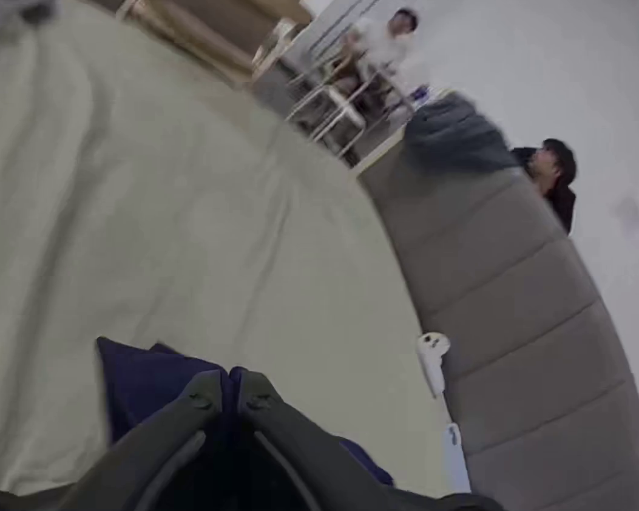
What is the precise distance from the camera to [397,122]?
2.684 meters

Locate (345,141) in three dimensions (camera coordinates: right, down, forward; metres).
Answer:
(0.257, -0.989, 2.951)

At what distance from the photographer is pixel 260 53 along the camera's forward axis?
3.455ft

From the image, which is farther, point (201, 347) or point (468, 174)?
point (468, 174)

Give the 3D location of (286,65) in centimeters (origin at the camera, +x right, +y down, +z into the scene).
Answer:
(-25.4, -193.5, 318.9)

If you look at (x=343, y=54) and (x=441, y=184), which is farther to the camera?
(x=343, y=54)

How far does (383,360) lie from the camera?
0.550 metres

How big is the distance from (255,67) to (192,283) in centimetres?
101.0

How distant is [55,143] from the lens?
25.6 cm

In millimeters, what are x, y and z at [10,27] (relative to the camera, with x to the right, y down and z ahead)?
(-393, -315, 257)

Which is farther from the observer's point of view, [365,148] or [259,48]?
[365,148]

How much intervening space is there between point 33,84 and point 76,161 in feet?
0.424

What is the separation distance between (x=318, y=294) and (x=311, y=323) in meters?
0.060

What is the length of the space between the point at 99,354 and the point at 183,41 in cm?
106.8

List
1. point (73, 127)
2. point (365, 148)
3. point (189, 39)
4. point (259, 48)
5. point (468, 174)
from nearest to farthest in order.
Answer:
point (73, 127) < point (468, 174) < point (189, 39) < point (259, 48) < point (365, 148)

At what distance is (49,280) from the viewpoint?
0.658 ft

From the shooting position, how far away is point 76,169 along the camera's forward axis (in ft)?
0.871

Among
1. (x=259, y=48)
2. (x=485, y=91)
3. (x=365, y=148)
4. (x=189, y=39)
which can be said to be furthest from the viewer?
(x=365, y=148)

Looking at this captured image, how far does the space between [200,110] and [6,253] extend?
0.424 meters

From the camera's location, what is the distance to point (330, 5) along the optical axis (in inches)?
109.63

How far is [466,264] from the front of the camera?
73.6 cm

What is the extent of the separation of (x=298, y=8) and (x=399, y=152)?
0.514 meters

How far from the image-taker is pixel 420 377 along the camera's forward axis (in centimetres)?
63.8
